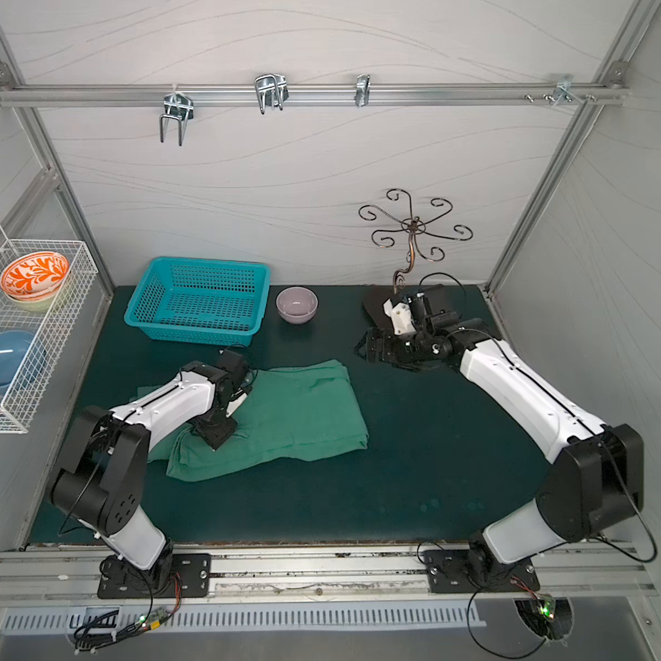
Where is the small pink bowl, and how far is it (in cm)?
(296, 304), 114.5 cm
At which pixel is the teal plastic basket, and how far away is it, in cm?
(229, 296), 120.1 cm
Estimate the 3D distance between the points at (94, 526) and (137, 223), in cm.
83.3
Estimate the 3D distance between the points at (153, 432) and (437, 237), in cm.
72.5
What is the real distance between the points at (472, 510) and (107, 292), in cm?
112.4
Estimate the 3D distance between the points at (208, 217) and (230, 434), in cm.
57.9
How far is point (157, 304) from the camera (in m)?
1.160
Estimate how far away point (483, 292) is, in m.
1.249
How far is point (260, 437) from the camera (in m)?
0.891
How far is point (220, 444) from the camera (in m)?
0.802
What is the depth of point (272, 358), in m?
1.182
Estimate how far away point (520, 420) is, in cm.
52.0
